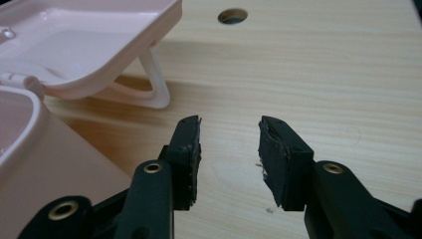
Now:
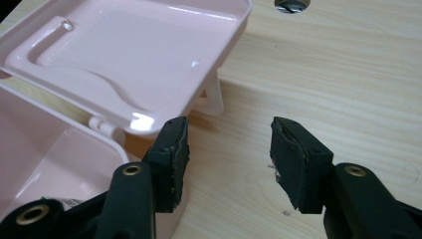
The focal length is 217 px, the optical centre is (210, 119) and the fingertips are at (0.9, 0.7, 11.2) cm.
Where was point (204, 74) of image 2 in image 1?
[130, 39]
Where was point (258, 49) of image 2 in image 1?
[204, 53]
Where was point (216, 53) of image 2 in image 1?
[143, 26]
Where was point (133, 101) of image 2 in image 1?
[64, 76]
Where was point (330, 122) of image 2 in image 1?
[275, 102]
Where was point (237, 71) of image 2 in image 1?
[186, 72]
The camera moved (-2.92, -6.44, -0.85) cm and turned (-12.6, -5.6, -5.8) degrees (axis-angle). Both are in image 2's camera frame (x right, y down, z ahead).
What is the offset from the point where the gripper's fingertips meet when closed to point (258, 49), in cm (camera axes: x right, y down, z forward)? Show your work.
In image 1: (204, 53)
Lens distortion: small
Corrected for the turn = (204, 53) rotated by (12.6, 5.6, 5.8) degrees = (236, -3)
Disparity in y = -3 - 49 = -52 px
Pixels from centre = -3 - 119 = -122 px
Depth = (focal length * move down - pixels from centre * move ahead) / disparity = (217 * (-6.44) - (-122) * (-0.85)) / (-52) = (-1397.48 - 103.7) / (-52) = -1501.18 / (-52) = 28.9 cm
Right of the camera = (x - centre x) * depth / focal length = (258 - 210) * 28.9 / 217 = 6.4 cm
Down from the camera = (y - centre y) * depth / focal length = (49 - 119) * 28.9 / 217 = -9.3 cm
Offset = (right, down, depth) - fingertips = (6.4, -9.3, 28.9) - (0.9, 0.7, 11.2) = (5.5, -10.0, 17.7) cm
If I closed now, would that point be between the fingertips? no
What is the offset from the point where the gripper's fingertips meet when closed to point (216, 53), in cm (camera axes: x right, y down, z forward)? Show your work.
In image 1: (143, 26)
Lens distortion: small
Corrected for the turn = (143, 26) rotated by (12.6, 5.6, 5.8) degrees = (172, -40)
Disparity in y = -40 - 53 = -93 px
Pixels from centre = -40 - 119 = -159 px
Depth = (focal length * move down - pixels from centre * move ahead) / disparity = (217 * (-6.44) - (-159) * (-0.85)) / (-93) = (-1397.48 - 135.15) / (-93) = -1532.63 / (-93) = 16.5 cm
Right of the camera = (x - centre x) * depth / focal length = (216 - 210) * 16.5 / 217 = 0.5 cm
Down from the camera = (y - centre y) * depth / focal length = (53 - 119) * 16.5 / 217 = -5.0 cm
Offset = (right, down, depth) - fingertips = (0.5, -5.0, 16.5) - (0.9, 0.7, 11.2) = (-0.4, -5.7, 5.3) cm
If I closed now, would that point be between the fingertips? no
